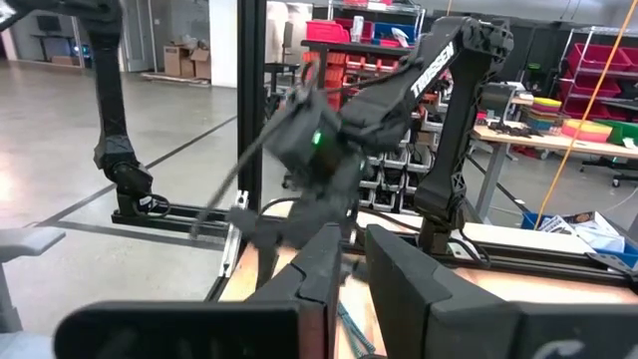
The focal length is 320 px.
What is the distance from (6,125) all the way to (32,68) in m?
2.576

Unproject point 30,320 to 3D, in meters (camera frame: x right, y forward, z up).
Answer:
(-1.207, 1.334, -0.581)

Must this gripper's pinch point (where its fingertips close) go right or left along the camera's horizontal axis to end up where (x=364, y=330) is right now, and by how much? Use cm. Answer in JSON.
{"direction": "right", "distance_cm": 5.3}

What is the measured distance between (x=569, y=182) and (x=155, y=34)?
20.304 ft

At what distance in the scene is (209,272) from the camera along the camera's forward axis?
1714 mm

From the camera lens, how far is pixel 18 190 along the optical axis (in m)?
2.258

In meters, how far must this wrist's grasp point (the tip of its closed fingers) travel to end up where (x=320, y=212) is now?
0.222

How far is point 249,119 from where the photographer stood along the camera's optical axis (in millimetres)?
537

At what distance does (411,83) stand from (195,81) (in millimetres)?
5786

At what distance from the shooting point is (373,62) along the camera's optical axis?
2.127 m

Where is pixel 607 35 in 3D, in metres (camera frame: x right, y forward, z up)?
(3.709, 4.118, 1.878)

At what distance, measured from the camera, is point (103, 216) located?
6.811ft

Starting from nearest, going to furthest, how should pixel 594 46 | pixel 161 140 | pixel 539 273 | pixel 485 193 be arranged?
pixel 539 273 < pixel 485 193 < pixel 161 140 < pixel 594 46

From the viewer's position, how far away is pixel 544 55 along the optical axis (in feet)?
14.284

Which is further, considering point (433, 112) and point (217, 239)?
point (433, 112)

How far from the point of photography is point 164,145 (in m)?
3.283

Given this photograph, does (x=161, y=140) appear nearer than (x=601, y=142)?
No

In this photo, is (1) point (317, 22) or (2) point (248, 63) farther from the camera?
(1) point (317, 22)

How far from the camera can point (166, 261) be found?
175.3cm

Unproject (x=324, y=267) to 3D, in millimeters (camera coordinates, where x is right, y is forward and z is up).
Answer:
(1, 72, -19)

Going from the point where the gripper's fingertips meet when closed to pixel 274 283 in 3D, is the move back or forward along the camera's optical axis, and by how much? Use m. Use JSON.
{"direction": "back", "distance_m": 0.044}

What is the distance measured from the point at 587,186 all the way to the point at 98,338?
4519mm

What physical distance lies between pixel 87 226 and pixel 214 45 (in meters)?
4.126

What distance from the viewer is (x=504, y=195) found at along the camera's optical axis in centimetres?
317.7

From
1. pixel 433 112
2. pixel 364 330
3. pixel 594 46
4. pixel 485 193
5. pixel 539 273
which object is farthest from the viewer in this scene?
pixel 594 46

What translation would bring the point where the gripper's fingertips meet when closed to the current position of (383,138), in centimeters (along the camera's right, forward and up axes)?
(5.9, 24.6, 6.6)

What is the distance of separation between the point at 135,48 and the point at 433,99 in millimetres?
5069
